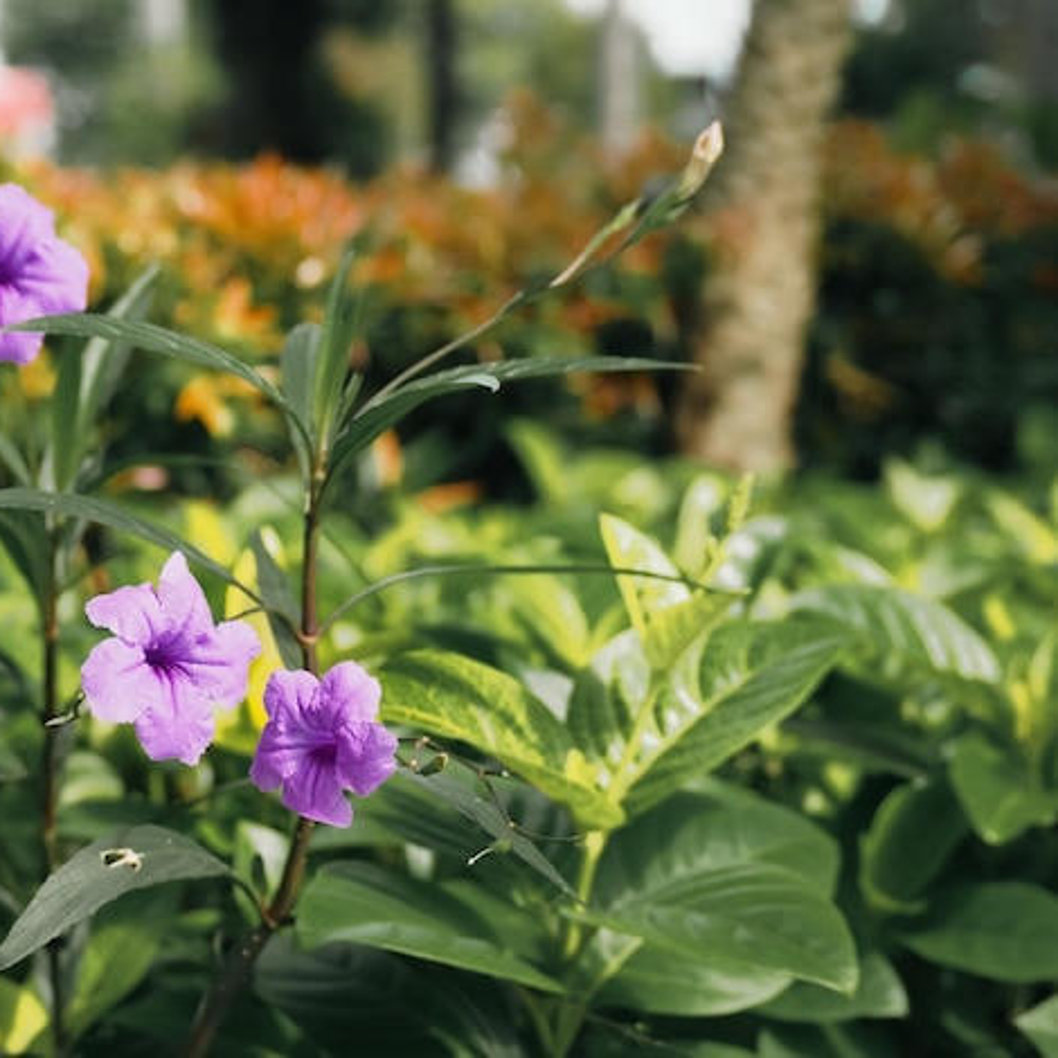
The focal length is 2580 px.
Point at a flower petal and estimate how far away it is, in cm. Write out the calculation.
Location: (115, 680)
Endpoints: (109, 640), (120, 721)
Span in the image = sqrt((120 - 109)^2 + (721 - 640)^2) = 82 px
Real span: about 2.0 cm
Depth = focal length * real span / span in the image = 2580 * 2.0 / 82 = 62.9 cm
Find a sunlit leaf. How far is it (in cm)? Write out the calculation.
Location: (410, 921)
Endpoints: (305, 892), (559, 982)
Span in the image = sqrt((559 - 305)^2 + (982 - 892)^2) = 269 px
Real span: about 7.2 cm
Depth = focal length * real span / span in the image = 2580 * 7.2 / 269 = 69.1 cm
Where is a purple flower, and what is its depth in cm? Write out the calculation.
Location: (165, 662)
Endpoints: (167, 561), (183, 761)
Span in the image = sqrt((183 - 167)^2 + (761 - 561)^2) = 201 px
Real span: about 4.9 cm
Depth = focal length * real span / span in the image = 2580 * 4.9 / 201 = 62.9 cm
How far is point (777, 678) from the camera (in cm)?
74.5
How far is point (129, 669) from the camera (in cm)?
62.3
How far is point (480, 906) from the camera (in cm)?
74.8
